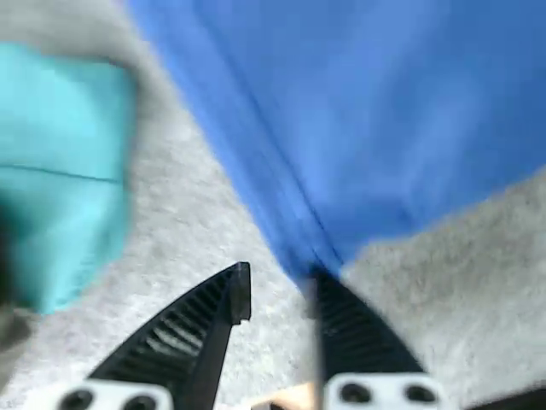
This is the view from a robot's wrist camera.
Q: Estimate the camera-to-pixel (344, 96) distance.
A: 13.2 cm
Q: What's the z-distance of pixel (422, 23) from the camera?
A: 12.2 cm
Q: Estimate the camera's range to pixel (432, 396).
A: 7.3 cm
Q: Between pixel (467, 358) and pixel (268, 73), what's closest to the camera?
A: pixel (268, 73)
